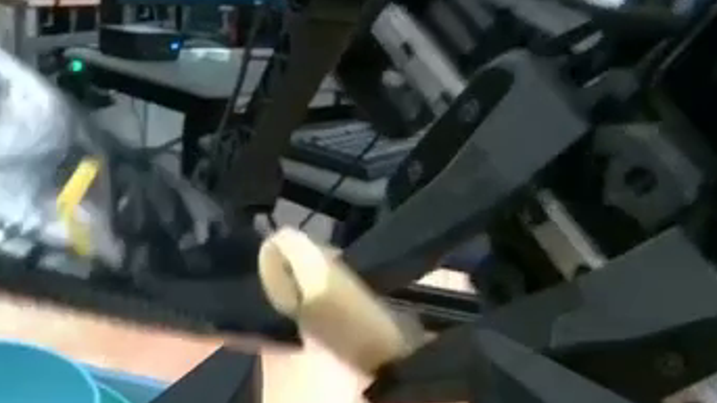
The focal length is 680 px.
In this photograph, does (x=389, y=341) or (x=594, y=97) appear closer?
(x=389, y=341)

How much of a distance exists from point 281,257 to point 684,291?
0.095m

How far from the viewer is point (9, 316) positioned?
2.018ft

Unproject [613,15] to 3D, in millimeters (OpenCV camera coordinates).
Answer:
(76, -56, 214)

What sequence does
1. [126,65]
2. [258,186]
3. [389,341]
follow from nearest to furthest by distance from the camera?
[389,341]
[258,186]
[126,65]

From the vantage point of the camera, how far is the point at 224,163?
0.679 metres

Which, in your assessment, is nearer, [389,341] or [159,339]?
[389,341]

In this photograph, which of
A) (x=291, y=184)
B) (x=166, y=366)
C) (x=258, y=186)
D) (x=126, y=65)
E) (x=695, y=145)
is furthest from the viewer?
(x=126, y=65)

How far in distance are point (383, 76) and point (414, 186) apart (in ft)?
0.143

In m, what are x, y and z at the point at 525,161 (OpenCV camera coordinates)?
(0.041, -0.010, 0.175)

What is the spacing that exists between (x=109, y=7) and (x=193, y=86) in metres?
0.241

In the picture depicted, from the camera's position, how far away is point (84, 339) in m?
0.598

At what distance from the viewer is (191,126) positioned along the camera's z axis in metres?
1.190

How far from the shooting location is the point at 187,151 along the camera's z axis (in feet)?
3.955

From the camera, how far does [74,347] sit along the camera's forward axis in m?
0.583

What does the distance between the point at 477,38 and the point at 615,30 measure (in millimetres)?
41

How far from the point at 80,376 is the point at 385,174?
661 mm

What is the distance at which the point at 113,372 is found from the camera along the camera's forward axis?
521 mm

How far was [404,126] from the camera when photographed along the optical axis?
0.220 m

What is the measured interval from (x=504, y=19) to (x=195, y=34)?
49.33 inches

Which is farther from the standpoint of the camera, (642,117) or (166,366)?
(166,366)

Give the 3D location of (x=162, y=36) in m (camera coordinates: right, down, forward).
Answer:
(-0.388, -0.324, 1.317)

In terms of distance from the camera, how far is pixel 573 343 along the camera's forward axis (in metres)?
0.162
